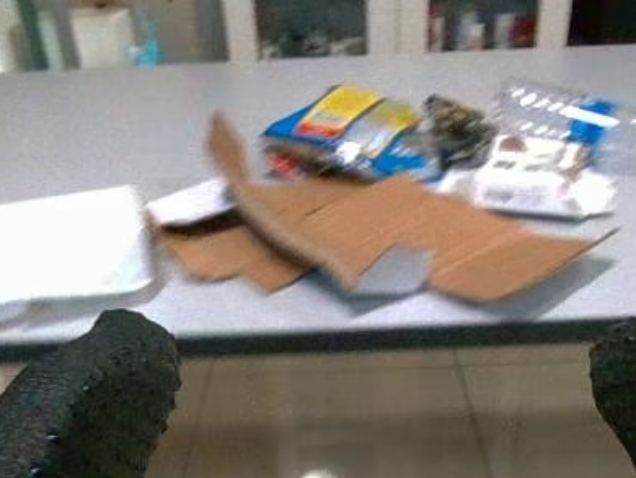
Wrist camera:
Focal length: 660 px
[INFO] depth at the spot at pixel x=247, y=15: 127 centimetres
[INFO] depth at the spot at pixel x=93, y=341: 9 centimetres
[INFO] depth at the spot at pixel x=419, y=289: 35 centimetres
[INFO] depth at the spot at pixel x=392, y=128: 49 centimetres
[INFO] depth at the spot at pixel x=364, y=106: 51 centimetres
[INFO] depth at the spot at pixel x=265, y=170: 49 centimetres
